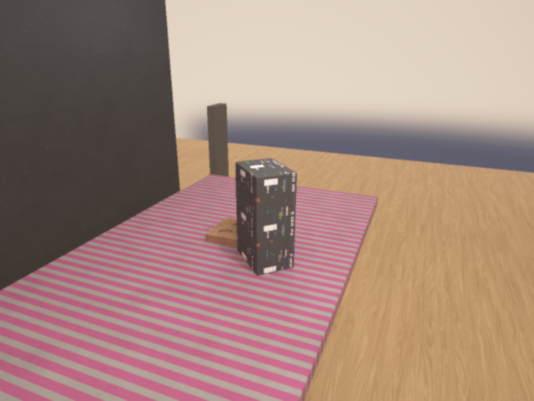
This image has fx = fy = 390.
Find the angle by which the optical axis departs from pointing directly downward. About 69 deg.
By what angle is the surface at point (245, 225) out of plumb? About 0 deg.
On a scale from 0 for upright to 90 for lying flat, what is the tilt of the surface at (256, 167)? About 90 deg.
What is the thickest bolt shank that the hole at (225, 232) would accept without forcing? About 1.2 in.
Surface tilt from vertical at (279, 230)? About 0 deg.
